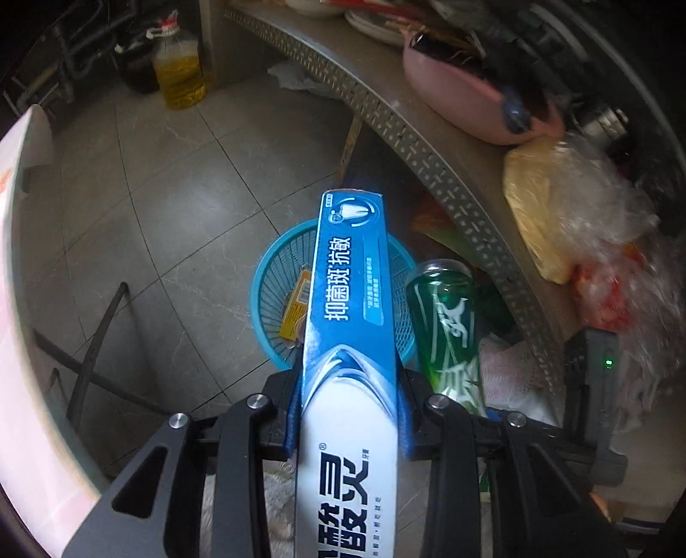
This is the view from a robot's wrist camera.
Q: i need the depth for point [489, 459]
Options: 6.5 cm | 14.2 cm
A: 6.5 cm
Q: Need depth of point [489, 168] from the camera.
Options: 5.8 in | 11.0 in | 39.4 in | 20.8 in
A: 11.0 in
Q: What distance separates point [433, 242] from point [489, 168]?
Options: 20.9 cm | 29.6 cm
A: 29.6 cm
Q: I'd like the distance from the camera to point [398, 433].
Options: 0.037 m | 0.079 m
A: 0.079 m
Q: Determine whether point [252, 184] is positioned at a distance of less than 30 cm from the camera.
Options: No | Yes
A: No
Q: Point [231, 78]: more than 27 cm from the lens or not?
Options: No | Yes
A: Yes
